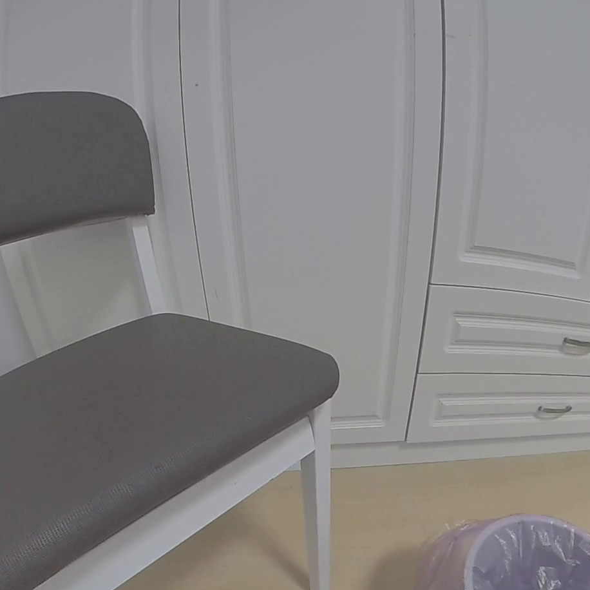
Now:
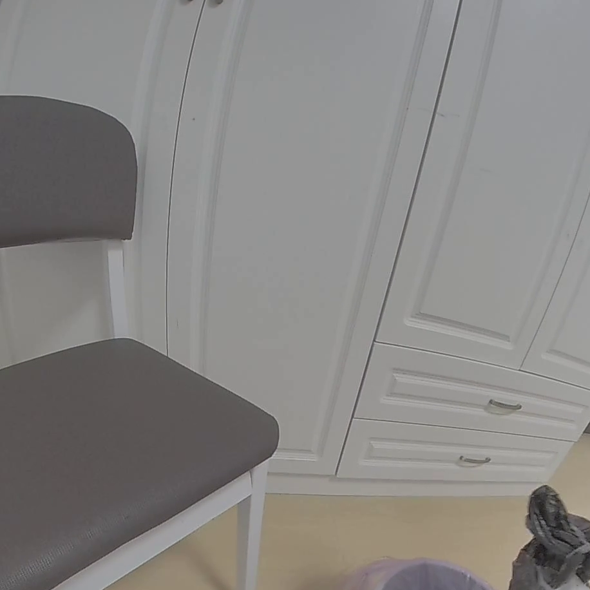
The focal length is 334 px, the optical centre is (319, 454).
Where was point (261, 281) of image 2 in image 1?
[297, 235]
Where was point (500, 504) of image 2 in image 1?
[587, 459]
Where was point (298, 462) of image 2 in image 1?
[363, 429]
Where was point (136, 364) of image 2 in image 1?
[175, 331]
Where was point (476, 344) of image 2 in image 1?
[541, 275]
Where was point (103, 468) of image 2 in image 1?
[135, 423]
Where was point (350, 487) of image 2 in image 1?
[423, 454]
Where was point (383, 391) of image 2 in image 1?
[447, 340]
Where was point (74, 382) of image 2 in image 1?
[109, 355]
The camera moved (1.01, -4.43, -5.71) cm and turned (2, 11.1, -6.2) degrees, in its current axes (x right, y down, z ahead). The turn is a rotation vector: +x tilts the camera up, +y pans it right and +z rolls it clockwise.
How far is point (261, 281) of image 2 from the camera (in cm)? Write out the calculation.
Same point in image 1: (297, 235)
Lens distortion: too large to triangulate
Depth by eye ≈ 54.4 cm
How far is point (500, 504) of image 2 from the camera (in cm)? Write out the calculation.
Same point in image 1: (587, 459)
Lens distortion: too large to triangulate
Depth by eye ≈ 103.5 cm
